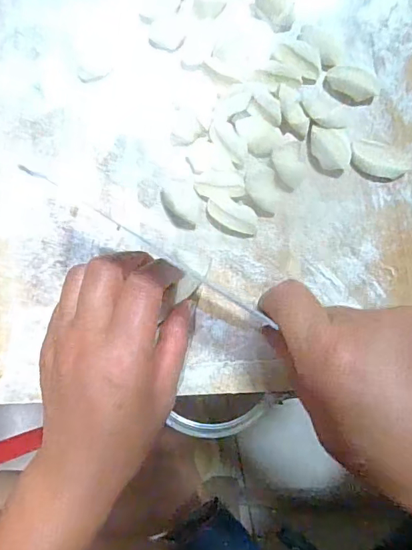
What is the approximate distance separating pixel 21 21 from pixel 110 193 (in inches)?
5.69

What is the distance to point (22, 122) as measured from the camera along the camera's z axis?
0.318 metres

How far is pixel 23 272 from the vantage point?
30.3 centimetres

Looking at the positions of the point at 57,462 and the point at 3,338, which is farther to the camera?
the point at 3,338

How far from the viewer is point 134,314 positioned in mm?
228

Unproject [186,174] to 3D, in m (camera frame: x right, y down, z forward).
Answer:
(-0.013, -0.066, 0.303)

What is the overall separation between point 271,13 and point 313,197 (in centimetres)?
12.5

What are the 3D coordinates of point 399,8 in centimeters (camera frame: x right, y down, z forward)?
(12.6, -17.4, 30.6)

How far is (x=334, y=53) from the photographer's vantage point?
0.996 ft

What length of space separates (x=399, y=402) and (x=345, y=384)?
0.020 metres

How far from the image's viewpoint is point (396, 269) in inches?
11.27

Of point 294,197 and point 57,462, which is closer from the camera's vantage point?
point 57,462

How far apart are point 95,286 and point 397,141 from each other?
0.682 feet

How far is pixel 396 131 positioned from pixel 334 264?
9.4 cm

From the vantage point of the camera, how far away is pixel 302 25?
0.305 m

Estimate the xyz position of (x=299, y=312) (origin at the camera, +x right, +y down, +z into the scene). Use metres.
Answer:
(0.039, 0.016, 0.194)

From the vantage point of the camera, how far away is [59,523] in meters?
0.240

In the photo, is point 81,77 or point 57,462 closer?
point 57,462

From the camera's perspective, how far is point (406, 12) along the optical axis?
12.01 inches

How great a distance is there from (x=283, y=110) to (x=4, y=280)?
0.693ft

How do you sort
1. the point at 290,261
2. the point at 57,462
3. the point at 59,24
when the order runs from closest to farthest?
the point at 57,462 < the point at 290,261 < the point at 59,24

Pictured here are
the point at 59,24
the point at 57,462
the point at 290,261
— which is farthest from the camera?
the point at 59,24

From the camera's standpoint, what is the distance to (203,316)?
29.1 cm
